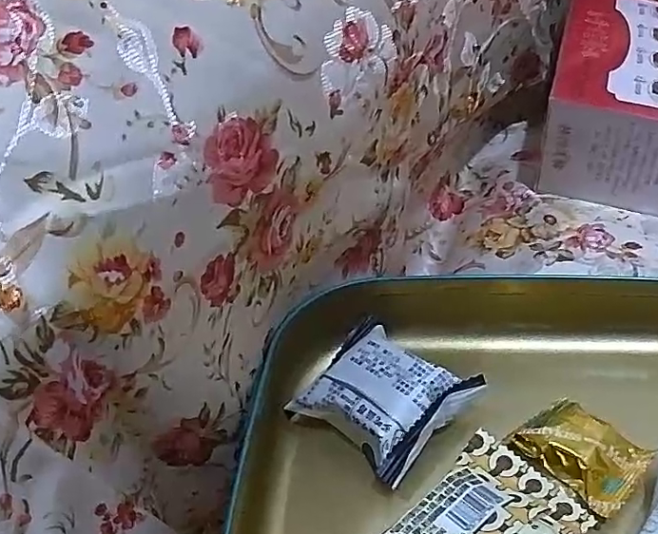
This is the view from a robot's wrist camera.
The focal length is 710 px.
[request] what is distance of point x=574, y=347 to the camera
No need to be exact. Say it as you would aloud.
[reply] Twenty-eight centimetres
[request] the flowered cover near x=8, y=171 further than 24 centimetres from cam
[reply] No
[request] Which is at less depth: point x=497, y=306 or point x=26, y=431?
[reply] Point x=26, y=431
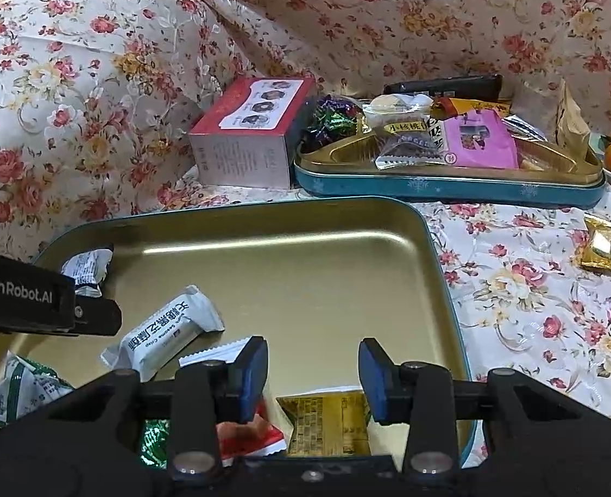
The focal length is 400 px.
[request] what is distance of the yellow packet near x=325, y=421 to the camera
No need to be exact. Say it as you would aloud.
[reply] Seventeen centimetres
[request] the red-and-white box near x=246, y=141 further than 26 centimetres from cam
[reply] Yes
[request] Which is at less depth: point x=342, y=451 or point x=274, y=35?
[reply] Point x=342, y=451
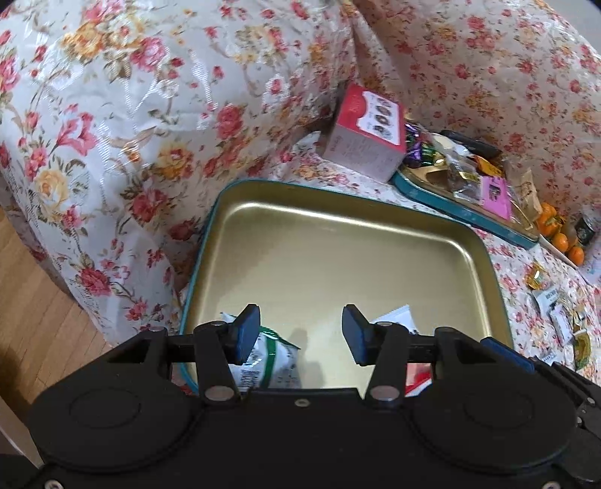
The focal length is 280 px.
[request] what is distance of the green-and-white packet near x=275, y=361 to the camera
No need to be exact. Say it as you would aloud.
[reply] Seventeen centimetres
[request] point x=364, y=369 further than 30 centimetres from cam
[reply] No
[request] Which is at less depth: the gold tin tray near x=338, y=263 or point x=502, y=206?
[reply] The gold tin tray near x=338, y=263
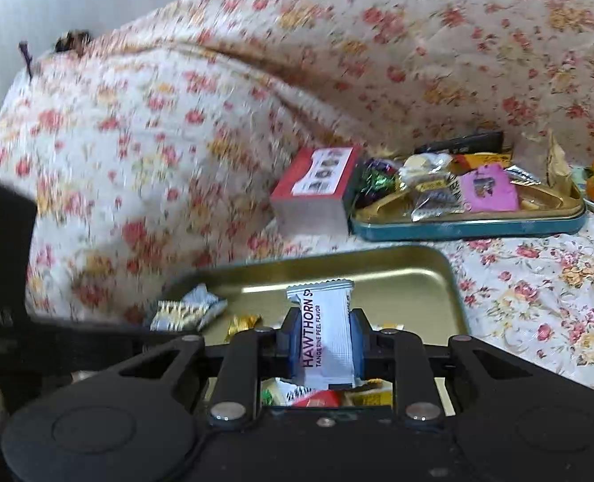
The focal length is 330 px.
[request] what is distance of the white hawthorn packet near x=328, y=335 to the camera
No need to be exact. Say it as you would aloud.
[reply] Thirteen centimetres
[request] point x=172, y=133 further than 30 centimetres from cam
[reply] Yes
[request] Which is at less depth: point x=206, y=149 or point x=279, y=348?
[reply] Point x=279, y=348
